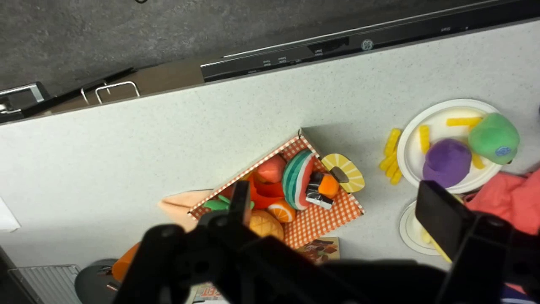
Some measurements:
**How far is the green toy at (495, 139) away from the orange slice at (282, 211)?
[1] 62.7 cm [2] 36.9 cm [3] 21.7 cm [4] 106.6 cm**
2

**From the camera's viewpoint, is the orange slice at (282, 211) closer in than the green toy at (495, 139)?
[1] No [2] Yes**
1

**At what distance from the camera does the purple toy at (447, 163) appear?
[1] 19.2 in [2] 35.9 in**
1

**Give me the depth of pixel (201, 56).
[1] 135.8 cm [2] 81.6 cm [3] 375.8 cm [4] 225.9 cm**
1

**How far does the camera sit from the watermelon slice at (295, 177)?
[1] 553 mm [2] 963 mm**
1

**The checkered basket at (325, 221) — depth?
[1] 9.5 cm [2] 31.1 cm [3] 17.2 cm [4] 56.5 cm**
4

